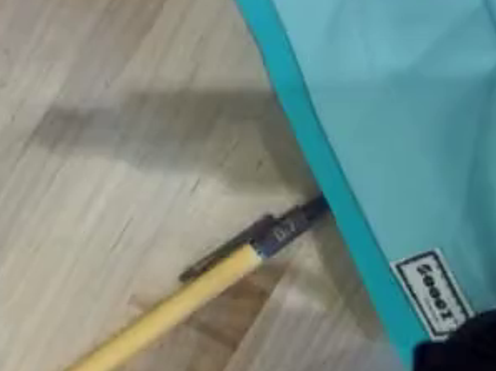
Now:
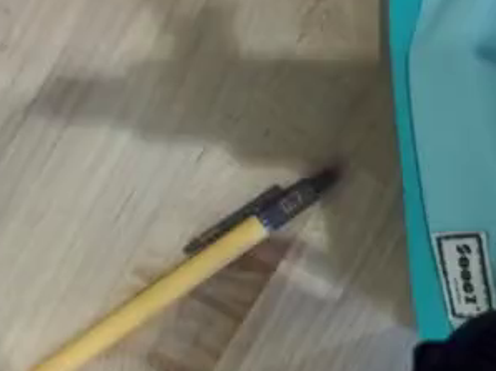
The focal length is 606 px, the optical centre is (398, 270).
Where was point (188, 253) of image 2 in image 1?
[184, 281]
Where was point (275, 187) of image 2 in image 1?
[268, 215]
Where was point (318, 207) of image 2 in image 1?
[310, 234]
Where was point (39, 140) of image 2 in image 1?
[38, 172]
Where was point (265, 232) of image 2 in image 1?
[259, 259]
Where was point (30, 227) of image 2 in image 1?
[28, 257]
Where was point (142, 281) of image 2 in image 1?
[138, 309]
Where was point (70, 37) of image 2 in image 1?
[70, 73]
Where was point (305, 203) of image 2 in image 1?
[297, 231]
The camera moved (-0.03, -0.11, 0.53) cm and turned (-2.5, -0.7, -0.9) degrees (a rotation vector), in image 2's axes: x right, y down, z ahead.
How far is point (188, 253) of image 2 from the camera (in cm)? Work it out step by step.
In image 1: (184, 281)
Lens distortion: small
Without the rotation = (184, 281) rotated by (2.5, 0.7, 0.9) degrees = (192, 251)
Shift in x = 192 - 188 = 4 px, too small to triangulate
Depth by eye ≈ 23.7 cm
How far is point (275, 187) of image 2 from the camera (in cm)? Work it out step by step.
In image 1: (268, 215)
Lens distortion: small
Without the rotation = (268, 215) rotated by (2.5, 0.7, 0.9) degrees = (276, 186)
Shift in x = 276 - 275 = 1 px, too small to triangulate
Depth by eye ≈ 23.7 cm
